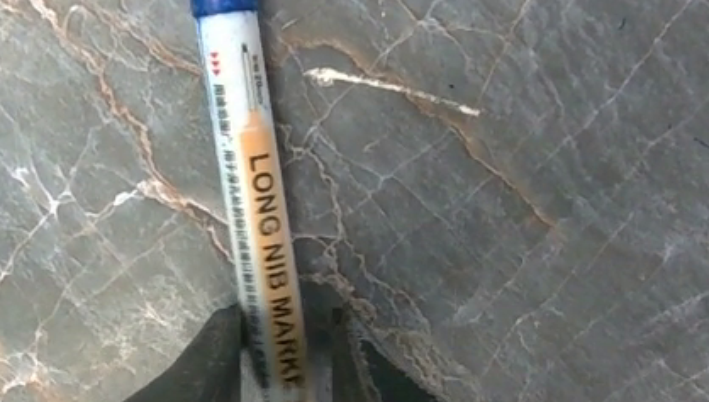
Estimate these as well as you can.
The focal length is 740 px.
[request] What's the range from the camera to the white marker pen near (258, 168)? Roughly is fine.
[reply] roughly 0.13 m
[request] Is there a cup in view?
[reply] No, there's no cup.
[request] What's the depth of the spot at (31, 77) in this frame? Roughly is fine.
[reply] roughly 0.14 m
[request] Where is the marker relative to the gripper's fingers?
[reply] The marker is between the two dark fingers.
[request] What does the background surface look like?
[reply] Grey, veined stone pattern
